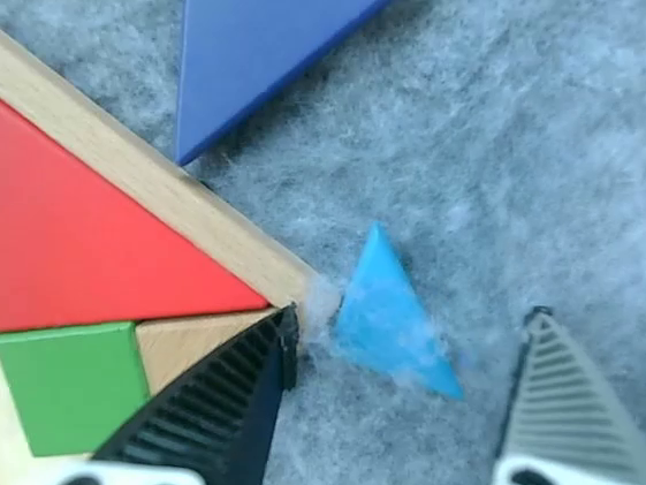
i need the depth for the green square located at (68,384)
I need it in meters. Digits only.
0.127
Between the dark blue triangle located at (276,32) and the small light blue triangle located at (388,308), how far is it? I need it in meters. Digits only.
0.063
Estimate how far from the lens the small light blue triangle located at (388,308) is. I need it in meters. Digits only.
0.118
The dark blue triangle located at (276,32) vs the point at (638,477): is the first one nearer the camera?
No.
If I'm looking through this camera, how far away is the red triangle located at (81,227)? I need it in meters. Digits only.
0.116
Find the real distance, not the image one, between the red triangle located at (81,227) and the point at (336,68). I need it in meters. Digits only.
0.066
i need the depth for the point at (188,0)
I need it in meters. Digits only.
0.102
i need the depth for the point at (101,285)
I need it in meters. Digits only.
0.120
